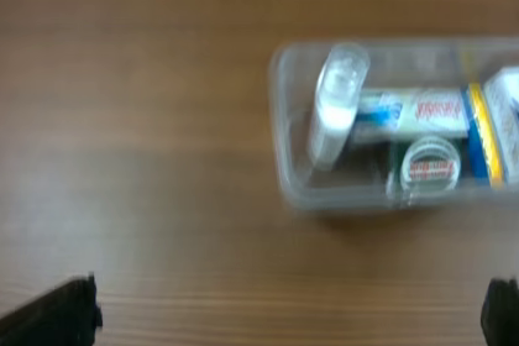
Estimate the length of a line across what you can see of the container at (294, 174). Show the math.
Actual size ≈ 15.1 cm
Opposite edges: (462, 38), (467, 198)
Apparent size = √((467 − 462)² + (198 − 38)²) = 160 px
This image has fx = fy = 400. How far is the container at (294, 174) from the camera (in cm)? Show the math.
Depth = focal length × actual size ÷ apparent size = 400 × 15.1 ÷ 160 = 37.8 cm
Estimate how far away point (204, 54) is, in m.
0.44
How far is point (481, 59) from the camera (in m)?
0.38
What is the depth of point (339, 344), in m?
0.35
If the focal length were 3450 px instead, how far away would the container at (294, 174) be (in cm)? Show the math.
Depth = focal length × actual size ÷ apparent size = 3450 × 15.1 ÷ 160 = 325.6 cm
